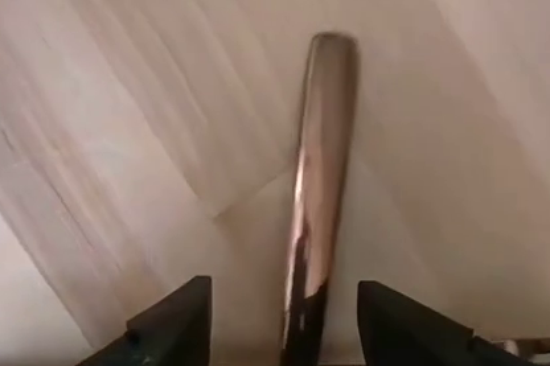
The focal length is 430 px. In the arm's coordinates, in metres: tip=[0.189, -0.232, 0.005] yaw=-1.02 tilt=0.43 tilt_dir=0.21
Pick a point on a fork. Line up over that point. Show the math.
Fork: pixel (549, 353)
Spot straight below the gripper: (283, 301)
Gap right in the picture ≈ 0.087 m
Gap up in the picture ≈ -0.018 m
Picture right, in the arm's axes = (cos(yaw), sin(yaw)) = (cos(-1.02), sin(-1.02)) = (0.523, -0.852)
Picture up, in the arm's axes = (-sin(yaw), cos(yaw)) = (0.852, 0.523)
Move = gap right × picture right + gap up × picture up = 0.087 × (0.523, -0.852) + (-0.018) × (0.852, 0.523) = (0.030, -0.084) m
Goal = tip + move = (0.189, -0.232) + (0.030, -0.084) = (0.219, -0.316) m
Length of the move = √(0.030² + (-0.084)²) = 0.089 m
Lined up already (within 0.02 m)? 0.089 ≥ 0.02, so no
